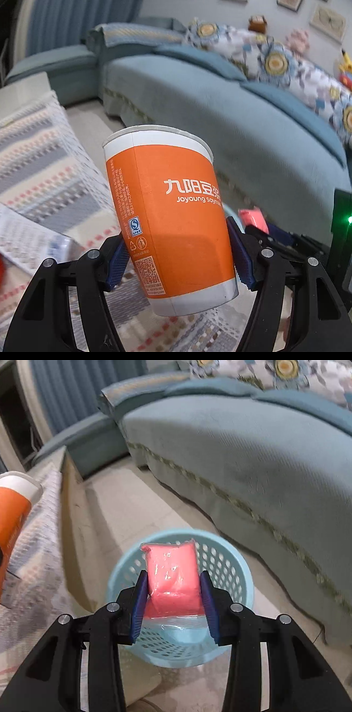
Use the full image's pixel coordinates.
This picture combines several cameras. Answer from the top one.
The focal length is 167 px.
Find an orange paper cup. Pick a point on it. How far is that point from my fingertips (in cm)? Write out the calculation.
Where the fingertips would meet: pixel (181, 222), depth ≈ 13.1 cm
Orange paper cup: pixel (170, 216), depth ≈ 8.5 cm
Forward = object depth − fingertip depth = 8.5 − 13.1 = -4.6 cm
Right of the fingertips ≈ -0.5 cm
Down from the fingertips ≈ -1.5 cm
Distance = √(forward² + right² + down²) = √((-4.6)² + (-0.5)² + (-1.5)²) = 4.9 cm
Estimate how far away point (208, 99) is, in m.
0.53
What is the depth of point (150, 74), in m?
0.63
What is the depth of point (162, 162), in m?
0.09
